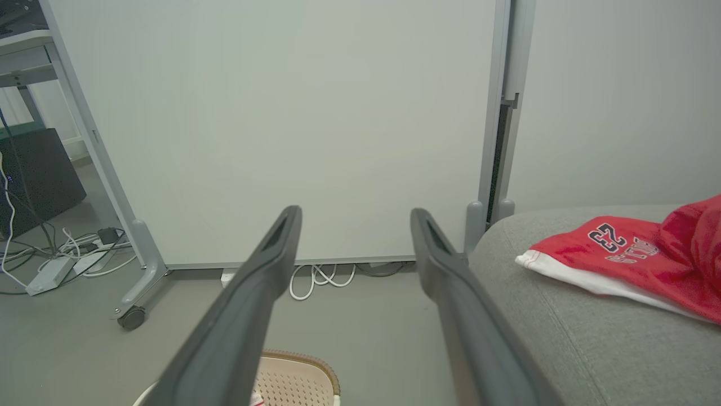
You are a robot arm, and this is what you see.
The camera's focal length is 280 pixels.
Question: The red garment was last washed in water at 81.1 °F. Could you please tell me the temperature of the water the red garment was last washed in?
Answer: 81.1 °F

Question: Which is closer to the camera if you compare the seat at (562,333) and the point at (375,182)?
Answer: The seat at (562,333) is closer.

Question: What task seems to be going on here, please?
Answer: The gripper seems to be about to pick up the red garment, perhaps to put it in the basket.

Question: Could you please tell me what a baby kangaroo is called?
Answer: A baby kangaroo is called a joey.

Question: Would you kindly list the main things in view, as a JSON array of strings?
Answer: ["red garment with white trim", "grey upholstered seat", "white panel on a wheeled frame", "beige basket", "white cables", "power strip", "gripper fingers"]

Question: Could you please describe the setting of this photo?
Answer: It is an indoor room with a plain grey floor and large white panels on a metal frame.

